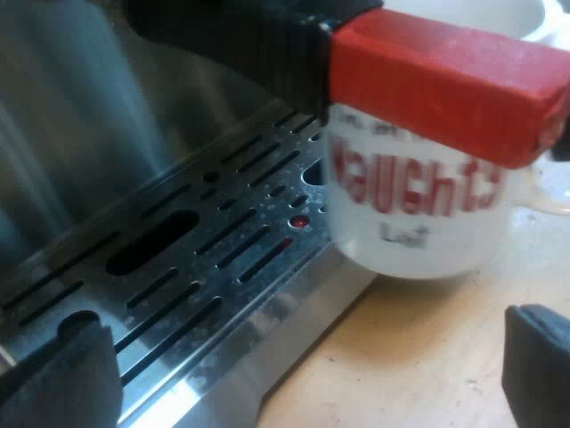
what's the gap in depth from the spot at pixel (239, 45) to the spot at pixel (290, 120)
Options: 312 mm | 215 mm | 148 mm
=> 215 mm
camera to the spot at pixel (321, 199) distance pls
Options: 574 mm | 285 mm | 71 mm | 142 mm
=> 285 mm
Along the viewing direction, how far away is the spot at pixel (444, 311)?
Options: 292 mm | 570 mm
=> 292 mm
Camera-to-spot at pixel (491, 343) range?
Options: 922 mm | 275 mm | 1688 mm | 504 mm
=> 275 mm
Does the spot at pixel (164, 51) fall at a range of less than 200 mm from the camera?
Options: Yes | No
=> No
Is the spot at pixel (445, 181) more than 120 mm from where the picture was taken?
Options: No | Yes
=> Yes
